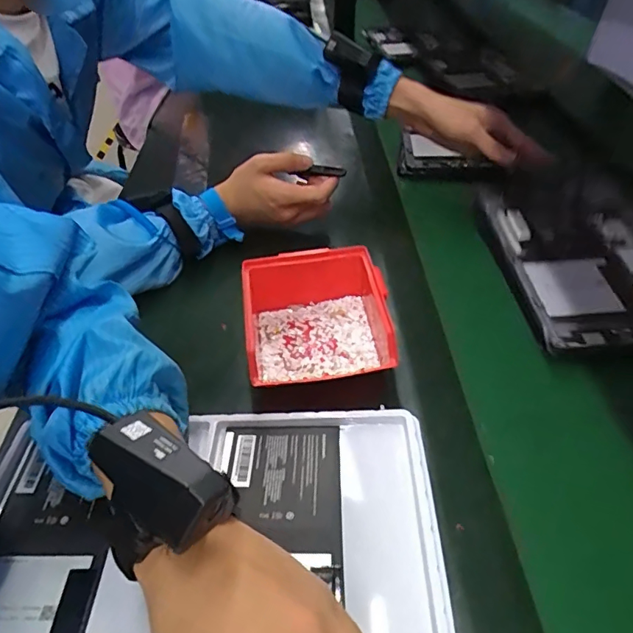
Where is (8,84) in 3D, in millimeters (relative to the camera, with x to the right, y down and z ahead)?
(-346, -261, 546)

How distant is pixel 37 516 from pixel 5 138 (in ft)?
1.46

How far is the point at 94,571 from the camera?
1.050 feet

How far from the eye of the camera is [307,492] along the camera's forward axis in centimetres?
35.1

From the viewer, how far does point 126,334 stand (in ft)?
1.09

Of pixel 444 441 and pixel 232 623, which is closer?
pixel 232 623

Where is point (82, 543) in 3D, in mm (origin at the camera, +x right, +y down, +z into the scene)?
(-161, 157, 335)

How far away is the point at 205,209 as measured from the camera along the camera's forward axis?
55.0cm

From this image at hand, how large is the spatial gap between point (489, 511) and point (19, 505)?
1.116 ft

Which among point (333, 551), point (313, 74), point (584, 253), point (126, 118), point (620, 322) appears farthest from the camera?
point (126, 118)

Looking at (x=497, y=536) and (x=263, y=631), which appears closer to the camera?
(x=263, y=631)

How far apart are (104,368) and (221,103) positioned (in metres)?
0.80

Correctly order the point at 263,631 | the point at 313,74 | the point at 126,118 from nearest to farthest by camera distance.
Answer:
1. the point at 263,631
2. the point at 313,74
3. the point at 126,118

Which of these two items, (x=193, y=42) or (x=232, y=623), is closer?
(x=232, y=623)

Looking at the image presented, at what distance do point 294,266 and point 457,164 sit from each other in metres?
0.37

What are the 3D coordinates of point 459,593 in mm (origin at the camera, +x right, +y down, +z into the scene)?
(90, 174, 305)

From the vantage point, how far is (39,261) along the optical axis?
302 millimetres

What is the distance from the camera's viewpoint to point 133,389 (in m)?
0.31

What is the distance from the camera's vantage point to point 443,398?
1.355 ft

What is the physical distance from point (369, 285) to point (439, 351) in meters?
0.09

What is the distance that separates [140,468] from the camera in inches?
8.86

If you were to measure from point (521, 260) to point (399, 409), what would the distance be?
0.23 metres

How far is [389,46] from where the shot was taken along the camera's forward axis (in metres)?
1.15
